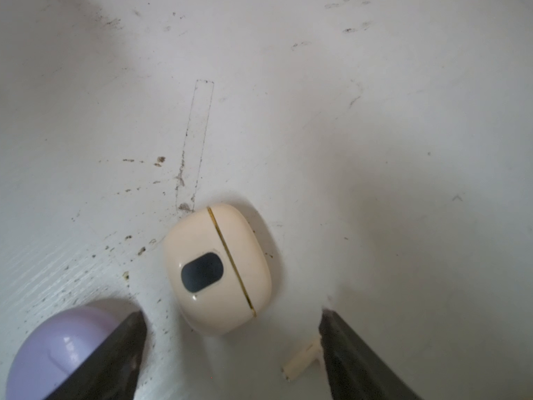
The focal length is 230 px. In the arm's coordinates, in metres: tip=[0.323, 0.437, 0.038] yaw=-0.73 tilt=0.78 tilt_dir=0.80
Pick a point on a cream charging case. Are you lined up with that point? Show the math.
Cream charging case: at (218, 271)
Where the gripper would land, going straight down: (228, 320)
Offset right in the picture ≈ -0.005 m
Offset up in the picture ≈ 0.019 m
Picture right, in the arm's axes = (cos(yaw), sin(yaw)) = (cos(-0.73), sin(-0.73)) = (0.745, -0.667)
Picture up, in the arm's axes = (-sin(yaw), cos(yaw)) = (0.667, 0.745)
Move = offset right · picture right + offset up · picture up = -0.005 · (0.745, -0.667) + 0.019 · (0.667, 0.745) = (0.009, 0.017) m
Target = tip + move = (0.323, 0.437) + (0.009, 0.017) = (0.332, 0.454) m
Length of the move = √(0.009² + 0.017²) = 0.019 m
Lined up (within 0.02 m)? 0.019 < 0.02, so yes
